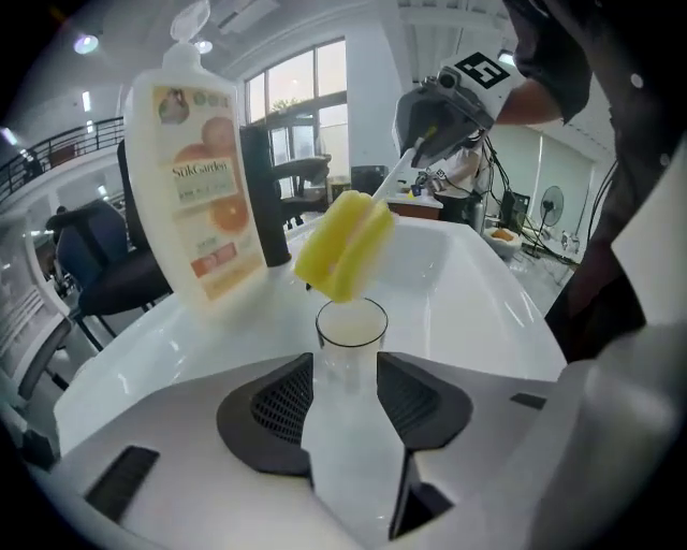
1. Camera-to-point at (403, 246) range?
40.5cm
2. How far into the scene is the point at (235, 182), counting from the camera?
12.3cm
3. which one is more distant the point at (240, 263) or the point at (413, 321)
the point at (413, 321)
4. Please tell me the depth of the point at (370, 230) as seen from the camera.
12.7cm
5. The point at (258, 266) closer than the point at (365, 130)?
yes
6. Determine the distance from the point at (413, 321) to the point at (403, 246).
19.9cm
